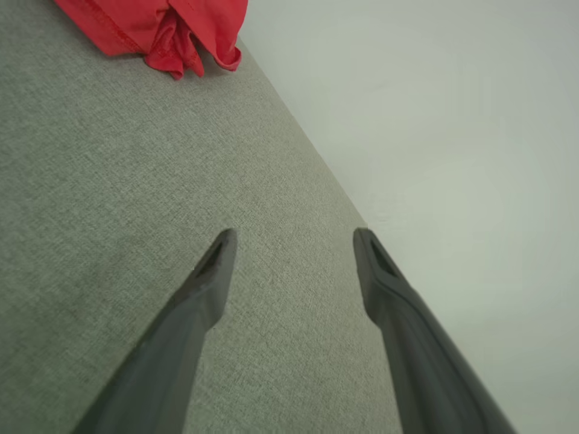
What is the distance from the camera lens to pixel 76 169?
0.143 meters

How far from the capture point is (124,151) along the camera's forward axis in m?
0.167

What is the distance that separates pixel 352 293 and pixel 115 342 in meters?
0.230

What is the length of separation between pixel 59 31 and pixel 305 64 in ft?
1.542

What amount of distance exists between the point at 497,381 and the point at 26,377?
1.174 meters

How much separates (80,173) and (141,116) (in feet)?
0.197

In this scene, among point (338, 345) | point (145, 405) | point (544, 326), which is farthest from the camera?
point (544, 326)

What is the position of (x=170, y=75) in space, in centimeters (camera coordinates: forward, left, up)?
(22.5, 9.2, 10.9)

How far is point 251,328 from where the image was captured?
0.185 metres

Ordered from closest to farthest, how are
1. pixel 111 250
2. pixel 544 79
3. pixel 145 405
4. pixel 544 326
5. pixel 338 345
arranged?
pixel 145 405 < pixel 111 250 < pixel 338 345 < pixel 544 79 < pixel 544 326

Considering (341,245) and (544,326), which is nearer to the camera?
(341,245)

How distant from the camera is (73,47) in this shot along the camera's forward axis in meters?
0.168

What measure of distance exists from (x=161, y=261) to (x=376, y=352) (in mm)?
240

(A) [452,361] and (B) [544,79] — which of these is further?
(B) [544,79]

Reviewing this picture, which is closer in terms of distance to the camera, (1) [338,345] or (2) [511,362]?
(1) [338,345]

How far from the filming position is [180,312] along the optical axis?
2.86 inches

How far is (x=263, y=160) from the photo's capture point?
278 mm

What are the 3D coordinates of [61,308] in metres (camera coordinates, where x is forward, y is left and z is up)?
(0.118, 0.097, -0.039)

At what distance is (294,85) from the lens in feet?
1.920

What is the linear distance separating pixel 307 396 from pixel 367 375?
9.3 centimetres

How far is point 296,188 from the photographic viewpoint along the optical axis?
30.8cm

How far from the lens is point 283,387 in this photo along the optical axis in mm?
185

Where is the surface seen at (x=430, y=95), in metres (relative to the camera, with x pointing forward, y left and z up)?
(0.554, -0.267, 0.231)
